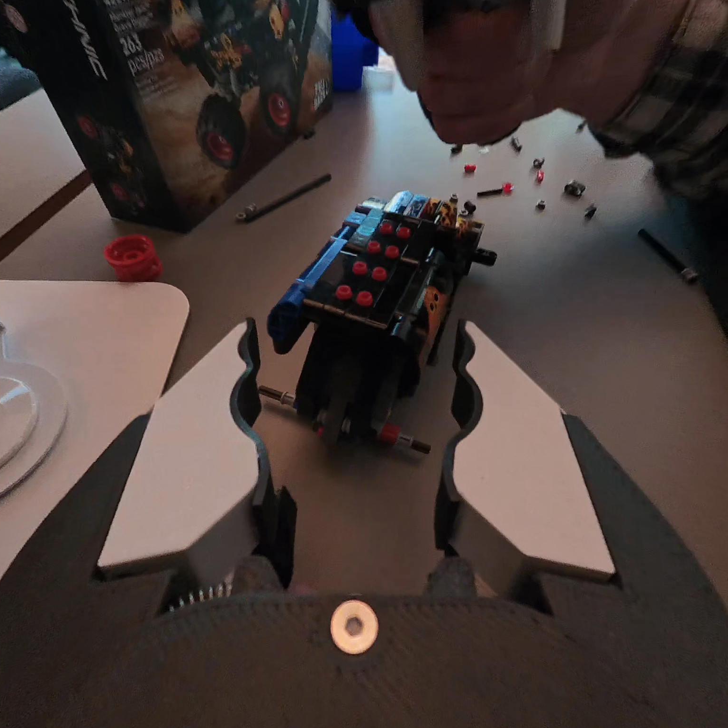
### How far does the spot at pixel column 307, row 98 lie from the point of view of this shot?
38.0 cm or so.

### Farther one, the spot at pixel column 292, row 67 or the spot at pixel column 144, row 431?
The more distant is the spot at pixel column 292, row 67.

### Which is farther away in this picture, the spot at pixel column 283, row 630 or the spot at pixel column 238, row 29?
Probably the spot at pixel column 238, row 29.

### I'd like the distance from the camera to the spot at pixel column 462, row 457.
Around 7.9 cm.

